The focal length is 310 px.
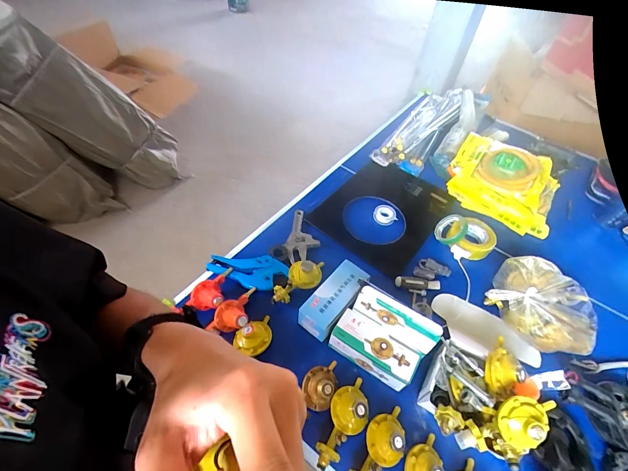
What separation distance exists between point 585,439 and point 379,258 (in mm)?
819

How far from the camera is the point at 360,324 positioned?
0.696 metres

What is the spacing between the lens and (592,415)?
25.59 inches

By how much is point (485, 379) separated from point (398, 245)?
0.733m

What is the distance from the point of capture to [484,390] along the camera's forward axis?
0.601m

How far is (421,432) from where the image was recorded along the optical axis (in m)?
0.642

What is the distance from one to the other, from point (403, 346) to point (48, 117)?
2.043 metres

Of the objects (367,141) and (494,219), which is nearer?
(494,219)

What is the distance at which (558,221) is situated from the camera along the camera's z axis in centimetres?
108.4

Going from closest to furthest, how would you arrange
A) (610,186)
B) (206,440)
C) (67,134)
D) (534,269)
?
(206,440) → (534,269) → (610,186) → (67,134)

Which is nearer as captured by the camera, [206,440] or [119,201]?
[206,440]

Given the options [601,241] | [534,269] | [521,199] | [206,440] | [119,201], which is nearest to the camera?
[206,440]

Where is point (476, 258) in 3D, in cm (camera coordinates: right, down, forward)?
(48.1, 6.9, 93.0)

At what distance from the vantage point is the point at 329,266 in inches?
34.78

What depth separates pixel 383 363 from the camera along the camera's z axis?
2.131 ft

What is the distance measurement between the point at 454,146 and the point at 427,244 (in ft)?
1.593

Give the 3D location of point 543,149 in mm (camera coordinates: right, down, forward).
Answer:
(903, -339, 1242)

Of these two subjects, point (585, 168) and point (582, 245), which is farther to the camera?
point (585, 168)

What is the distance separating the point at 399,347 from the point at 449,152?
827 mm

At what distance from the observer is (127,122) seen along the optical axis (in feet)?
6.650

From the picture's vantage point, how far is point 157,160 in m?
2.217

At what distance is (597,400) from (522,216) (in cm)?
50.8

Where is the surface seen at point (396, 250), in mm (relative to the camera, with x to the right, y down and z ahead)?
(343, 64, 1308)
